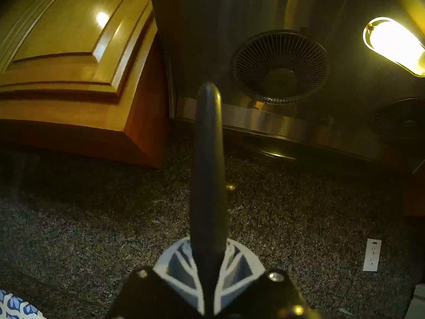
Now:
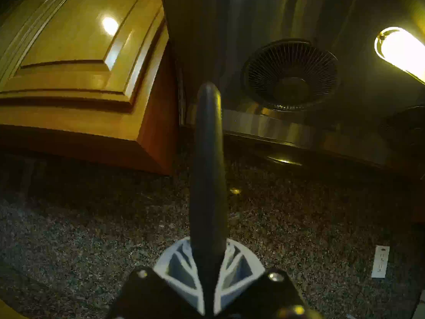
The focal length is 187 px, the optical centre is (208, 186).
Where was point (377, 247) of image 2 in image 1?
[369, 240]
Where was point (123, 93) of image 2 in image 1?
[110, 84]
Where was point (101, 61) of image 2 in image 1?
[90, 53]
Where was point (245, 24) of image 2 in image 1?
[233, 15]
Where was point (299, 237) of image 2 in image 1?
[290, 230]
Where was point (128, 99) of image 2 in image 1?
[114, 90]
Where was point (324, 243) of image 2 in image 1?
[314, 235]
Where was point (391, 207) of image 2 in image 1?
[382, 201]
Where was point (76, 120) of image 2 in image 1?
[64, 112]
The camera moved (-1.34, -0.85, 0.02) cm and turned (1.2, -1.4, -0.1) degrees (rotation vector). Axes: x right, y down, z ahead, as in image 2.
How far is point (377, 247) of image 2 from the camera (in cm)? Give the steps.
In image 1: (369, 240)
Lens distortion: too large to triangulate
Estimated depth ≈ 54.0 cm
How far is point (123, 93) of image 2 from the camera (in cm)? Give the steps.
In image 1: (110, 84)
Lens distortion: too large to triangulate
Estimated depth ≈ 29.2 cm
